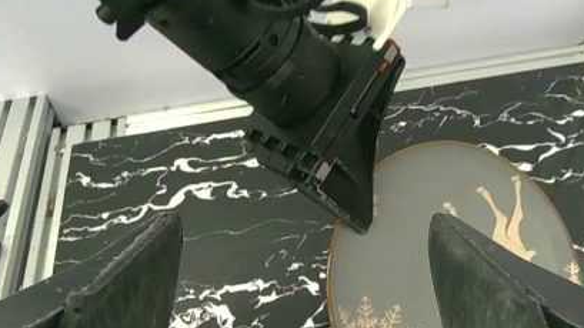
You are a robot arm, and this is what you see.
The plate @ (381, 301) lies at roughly 0.377 m from the camera.
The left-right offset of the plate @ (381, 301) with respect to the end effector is 0.051 m right.
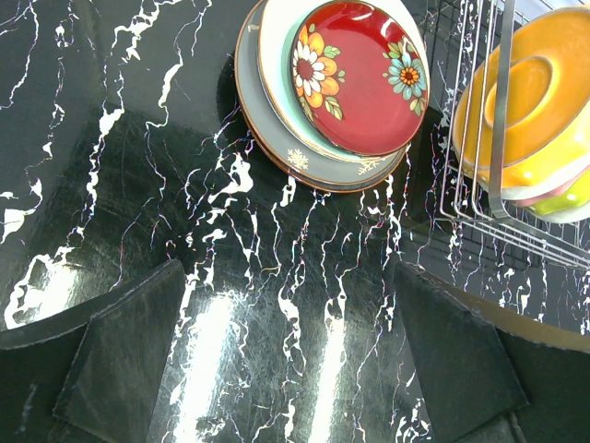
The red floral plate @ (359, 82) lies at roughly 0.368 m from the camera.
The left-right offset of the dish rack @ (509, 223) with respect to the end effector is 0.218 m right.
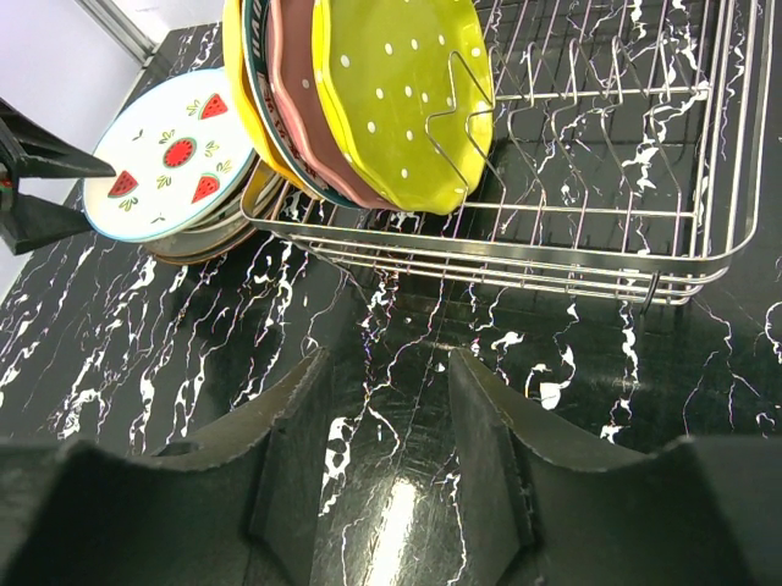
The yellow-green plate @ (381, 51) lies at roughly 0.316 m from the camera.
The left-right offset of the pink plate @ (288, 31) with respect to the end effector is 0.063 m left.
